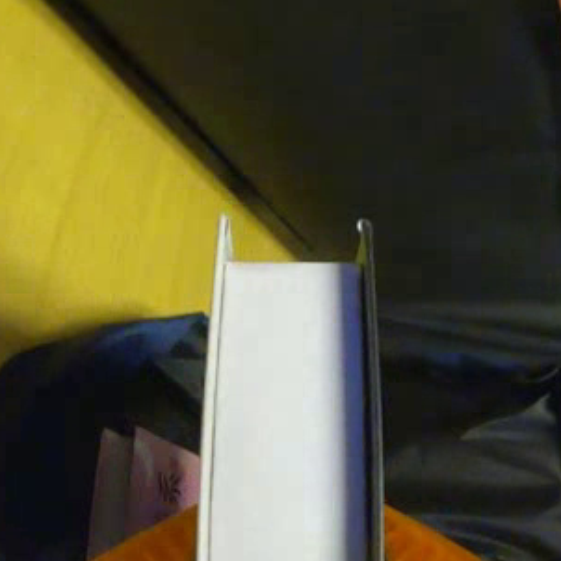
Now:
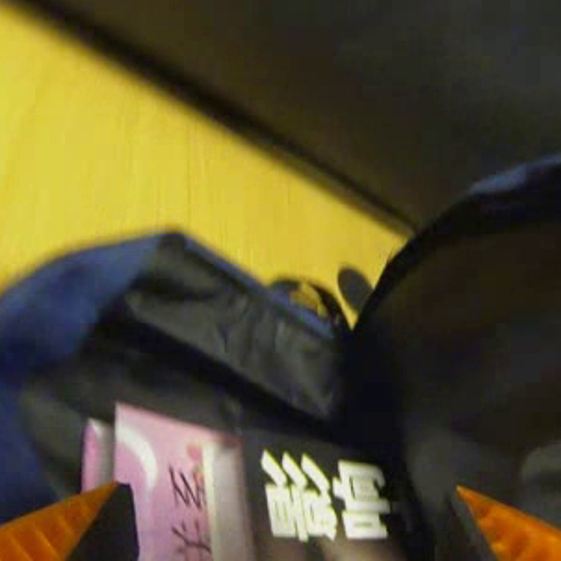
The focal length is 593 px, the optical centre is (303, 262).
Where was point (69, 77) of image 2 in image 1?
[125, 108]
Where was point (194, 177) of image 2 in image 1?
[190, 213]
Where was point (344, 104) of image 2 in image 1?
[333, 203]
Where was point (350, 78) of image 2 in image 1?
[348, 190]
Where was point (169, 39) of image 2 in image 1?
[228, 124]
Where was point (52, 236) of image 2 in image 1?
[76, 252]
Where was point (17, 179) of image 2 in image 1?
[63, 198]
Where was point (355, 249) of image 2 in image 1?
hidden
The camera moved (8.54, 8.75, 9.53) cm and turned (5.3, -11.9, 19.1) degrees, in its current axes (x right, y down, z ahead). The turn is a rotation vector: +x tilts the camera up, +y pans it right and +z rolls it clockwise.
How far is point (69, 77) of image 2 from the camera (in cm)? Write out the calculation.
Same point in image 1: (125, 108)
Lens distortion: too large to triangulate
Depth ≈ 37.1 cm
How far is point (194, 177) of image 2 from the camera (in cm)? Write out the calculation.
Same point in image 1: (190, 213)
Lens distortion: too large to triangulate
Depth ≈ 43.0 cm
